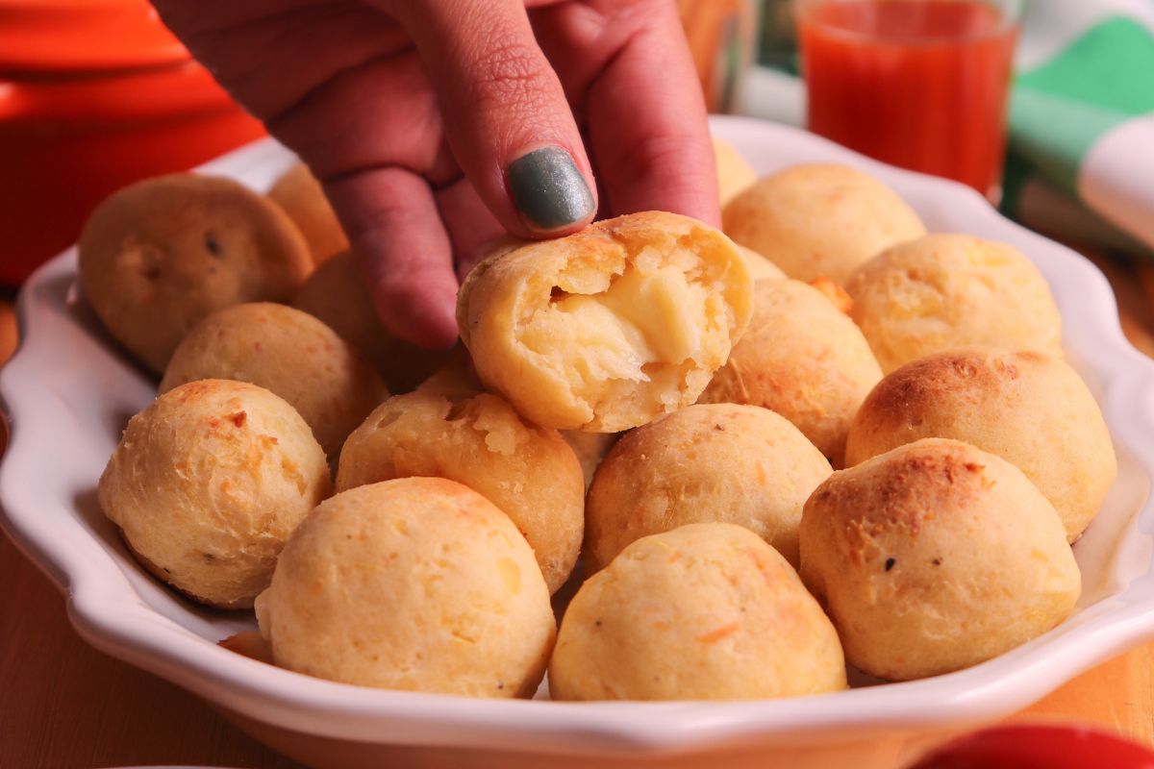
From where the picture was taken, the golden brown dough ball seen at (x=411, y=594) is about 31 cm away.
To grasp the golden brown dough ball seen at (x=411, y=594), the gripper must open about 4 cm.
